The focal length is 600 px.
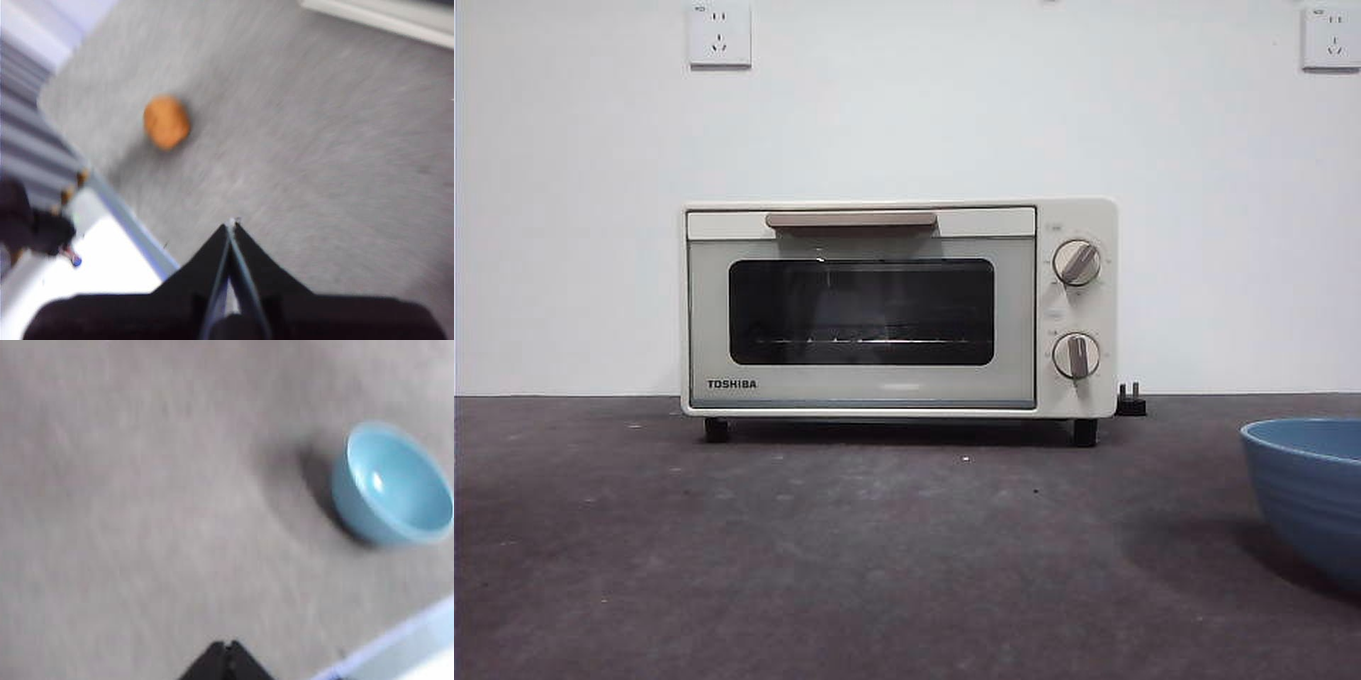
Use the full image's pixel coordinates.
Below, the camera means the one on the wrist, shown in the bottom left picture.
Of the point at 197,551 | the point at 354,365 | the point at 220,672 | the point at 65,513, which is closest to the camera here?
the point at 220,672

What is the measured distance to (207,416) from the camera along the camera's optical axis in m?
0.532

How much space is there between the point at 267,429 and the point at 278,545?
127 millimetres

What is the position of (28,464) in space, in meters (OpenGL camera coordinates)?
(-0.136, 0.031, -0.415)

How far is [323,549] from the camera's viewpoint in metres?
0.514

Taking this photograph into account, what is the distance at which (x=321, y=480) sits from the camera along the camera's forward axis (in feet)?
1.846

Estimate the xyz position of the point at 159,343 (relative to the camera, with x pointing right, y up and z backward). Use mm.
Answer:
(-61, 151, -555)

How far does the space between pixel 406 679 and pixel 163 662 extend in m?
0.215

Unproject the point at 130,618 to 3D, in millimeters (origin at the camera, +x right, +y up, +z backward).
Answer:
(-63, -71, -389)

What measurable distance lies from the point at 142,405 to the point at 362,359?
33.0cm

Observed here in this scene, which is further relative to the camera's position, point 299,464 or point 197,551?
point 299,464

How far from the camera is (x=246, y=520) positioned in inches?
19.19

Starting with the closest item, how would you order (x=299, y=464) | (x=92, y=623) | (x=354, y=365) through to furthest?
(x=92, y=623) → (x=299, y=464) → (x=354, y=365)

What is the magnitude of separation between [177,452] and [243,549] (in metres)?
0.096

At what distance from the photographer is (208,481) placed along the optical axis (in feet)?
1.608

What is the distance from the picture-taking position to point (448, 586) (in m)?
0.571

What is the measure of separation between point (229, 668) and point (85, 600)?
28.3cm

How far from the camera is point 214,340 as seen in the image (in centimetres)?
59.7

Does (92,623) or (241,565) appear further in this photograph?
(241,565)

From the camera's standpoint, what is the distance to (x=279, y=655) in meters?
0.431

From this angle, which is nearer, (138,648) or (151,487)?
(138,648)

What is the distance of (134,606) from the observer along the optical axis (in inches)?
15.56

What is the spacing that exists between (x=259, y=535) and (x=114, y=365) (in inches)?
7.33
